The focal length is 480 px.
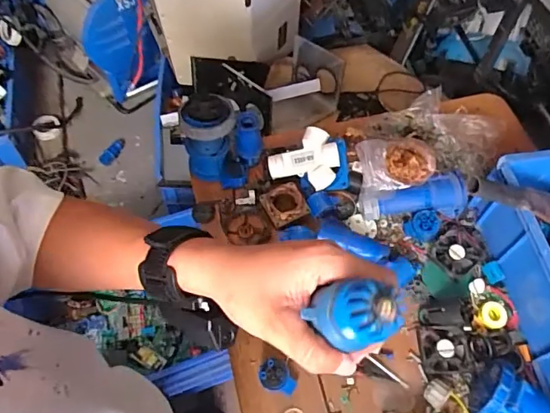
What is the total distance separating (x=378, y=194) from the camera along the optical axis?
950 mm

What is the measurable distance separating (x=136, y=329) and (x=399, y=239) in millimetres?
864

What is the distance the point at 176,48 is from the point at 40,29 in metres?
0.590

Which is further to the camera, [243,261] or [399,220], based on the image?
[399,220]

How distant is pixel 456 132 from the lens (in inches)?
44.48

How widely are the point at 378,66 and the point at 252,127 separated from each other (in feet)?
2.696

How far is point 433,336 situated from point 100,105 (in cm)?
169.1

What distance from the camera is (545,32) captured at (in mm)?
1769

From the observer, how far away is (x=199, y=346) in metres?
1.342

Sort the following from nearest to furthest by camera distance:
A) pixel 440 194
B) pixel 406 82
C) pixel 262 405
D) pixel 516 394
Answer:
pixel 516 394, pixel 262 405, pixel 440 194, pixel 406 82

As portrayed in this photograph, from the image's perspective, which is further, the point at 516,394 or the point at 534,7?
the point at 534,7

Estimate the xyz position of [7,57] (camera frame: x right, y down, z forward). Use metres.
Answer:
(-1.003, -0.558, 1.791)

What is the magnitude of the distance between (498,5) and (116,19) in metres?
1.331

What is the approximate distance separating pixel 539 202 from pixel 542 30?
49.73 inches

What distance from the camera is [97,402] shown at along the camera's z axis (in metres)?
0.415

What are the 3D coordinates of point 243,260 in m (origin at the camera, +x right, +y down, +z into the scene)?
(-0.021, 0.035, 0.317)

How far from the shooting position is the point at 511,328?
86.6cm

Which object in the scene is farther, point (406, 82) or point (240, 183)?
point (406, 82)

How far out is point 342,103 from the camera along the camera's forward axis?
61.95 inches

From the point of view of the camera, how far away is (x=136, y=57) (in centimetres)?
179.5

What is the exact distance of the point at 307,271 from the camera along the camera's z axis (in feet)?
0.973

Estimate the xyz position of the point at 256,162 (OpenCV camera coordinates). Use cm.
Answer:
(-4.2, -9.9, 107.1)

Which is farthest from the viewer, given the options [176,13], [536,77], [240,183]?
[536,77]
